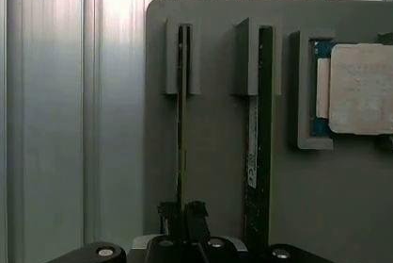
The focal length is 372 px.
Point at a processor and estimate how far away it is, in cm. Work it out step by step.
Pixel: (367, 88)
Edge pixels: (364, 134), (365, 43)
Apparent size = √((365 − 364)² + (134 − 43)²) = 91 px
Real size ≈ 4.3 cm
Distance from the camera = focal length × real size / apparent size = 372 × 4.3 / 91 = 17.6 cm
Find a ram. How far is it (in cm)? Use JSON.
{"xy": [181, 110], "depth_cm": 17.1}
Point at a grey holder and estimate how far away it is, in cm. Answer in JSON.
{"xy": [217, 148], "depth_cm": 18.6}
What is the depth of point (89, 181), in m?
0.193
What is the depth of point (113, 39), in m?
0.190
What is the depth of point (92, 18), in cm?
19.2
